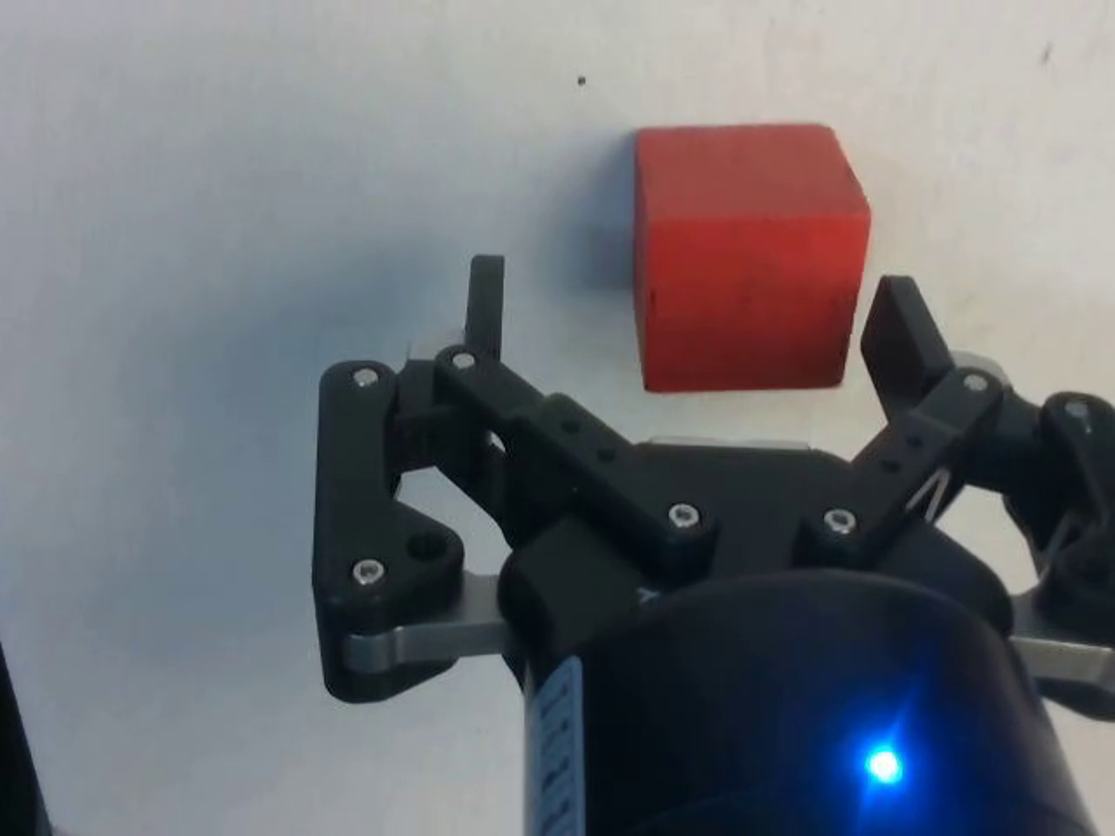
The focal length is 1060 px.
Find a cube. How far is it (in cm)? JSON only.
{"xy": [744, 255], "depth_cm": 23.6}
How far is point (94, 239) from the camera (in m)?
0.29
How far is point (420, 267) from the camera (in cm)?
29.7
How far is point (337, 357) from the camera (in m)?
0.32
